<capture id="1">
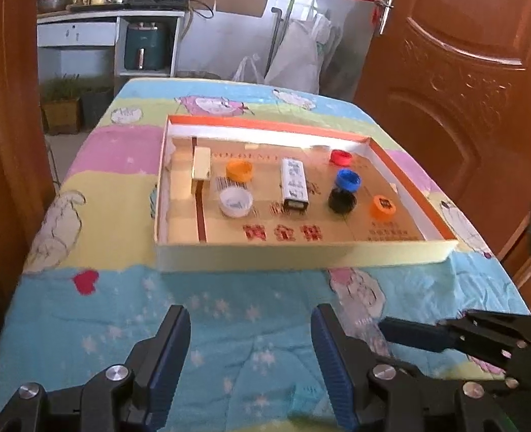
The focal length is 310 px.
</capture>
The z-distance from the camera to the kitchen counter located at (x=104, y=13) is 1.17 m.
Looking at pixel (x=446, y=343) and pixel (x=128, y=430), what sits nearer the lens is pixel (x=128, y=430).
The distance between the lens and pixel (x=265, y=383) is 0.18 m.
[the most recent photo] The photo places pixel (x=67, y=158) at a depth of 1.39 m.
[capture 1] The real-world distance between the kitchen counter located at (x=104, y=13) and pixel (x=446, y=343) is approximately 1.75 m.
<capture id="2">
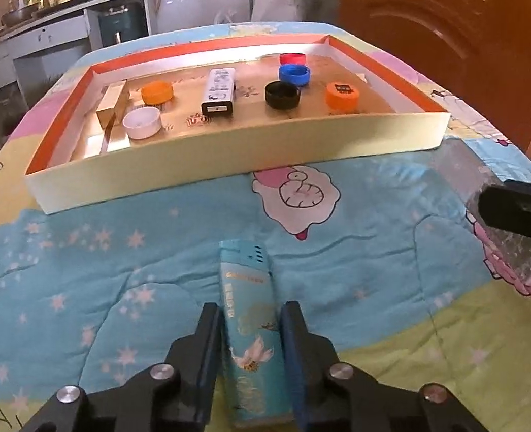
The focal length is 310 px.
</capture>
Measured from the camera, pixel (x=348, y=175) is 0.19 m away.
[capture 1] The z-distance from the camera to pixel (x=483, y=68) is 0.56 m.
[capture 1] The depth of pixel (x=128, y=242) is 0.23 m.
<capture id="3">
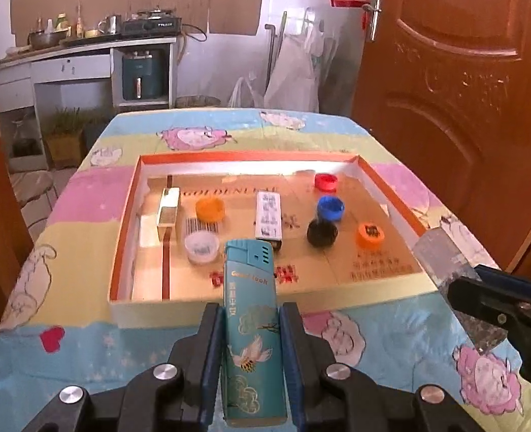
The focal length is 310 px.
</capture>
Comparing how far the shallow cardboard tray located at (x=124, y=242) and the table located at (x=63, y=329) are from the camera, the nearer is the table.
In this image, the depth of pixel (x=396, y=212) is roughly 0.34 m.
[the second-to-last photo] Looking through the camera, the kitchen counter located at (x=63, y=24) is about 1.12 m away.
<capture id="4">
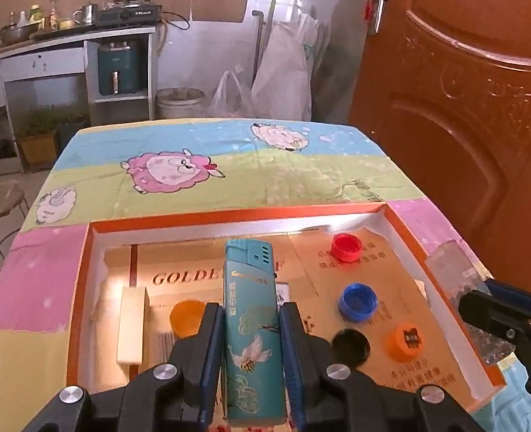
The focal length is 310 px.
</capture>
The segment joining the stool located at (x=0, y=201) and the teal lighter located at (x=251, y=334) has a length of 1.20 m.
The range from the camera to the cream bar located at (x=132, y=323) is 0.19 m.
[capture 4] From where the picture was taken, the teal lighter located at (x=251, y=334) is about 0.11 m away.
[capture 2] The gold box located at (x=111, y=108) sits 0.23 m from the camera.
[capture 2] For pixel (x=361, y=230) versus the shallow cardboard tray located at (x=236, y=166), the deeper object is the shallow cardboard tray located at (x=236, y=166).
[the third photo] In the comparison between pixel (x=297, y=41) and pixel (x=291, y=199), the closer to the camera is pixel (x=291, y=199).
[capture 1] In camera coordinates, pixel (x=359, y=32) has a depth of 1.50 m.
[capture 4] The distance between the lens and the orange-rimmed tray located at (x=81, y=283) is 0.20 m.
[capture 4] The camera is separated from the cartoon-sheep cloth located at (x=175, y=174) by 0.38 m.
